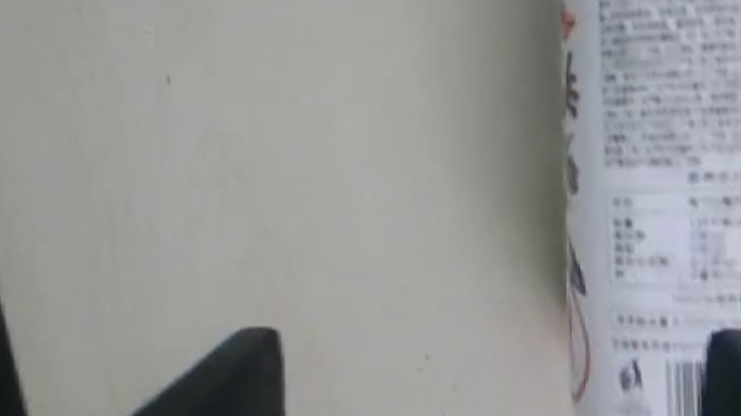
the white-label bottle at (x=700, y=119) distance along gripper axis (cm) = 7.3
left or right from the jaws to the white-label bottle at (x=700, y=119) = right
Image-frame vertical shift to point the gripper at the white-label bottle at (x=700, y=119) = up
